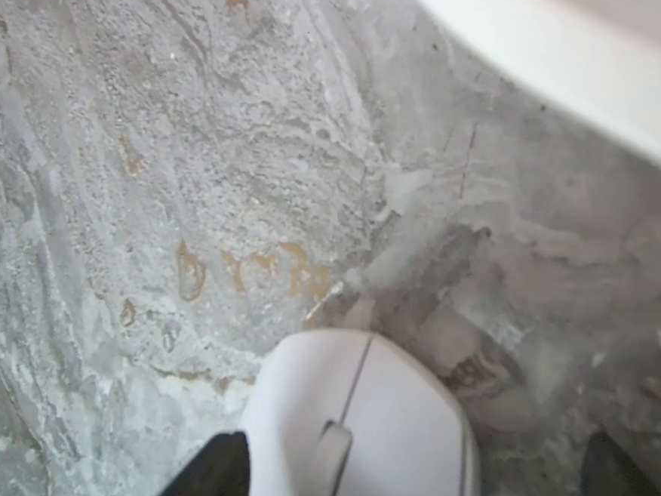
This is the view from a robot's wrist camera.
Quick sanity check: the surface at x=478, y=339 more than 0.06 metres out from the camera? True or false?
True
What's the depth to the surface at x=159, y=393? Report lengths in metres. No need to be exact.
0.18
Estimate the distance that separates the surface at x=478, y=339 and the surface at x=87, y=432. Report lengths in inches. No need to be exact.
6
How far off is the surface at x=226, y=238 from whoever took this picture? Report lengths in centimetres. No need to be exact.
15
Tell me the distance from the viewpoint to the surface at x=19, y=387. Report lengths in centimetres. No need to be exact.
23
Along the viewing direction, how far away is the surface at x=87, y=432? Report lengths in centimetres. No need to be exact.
20
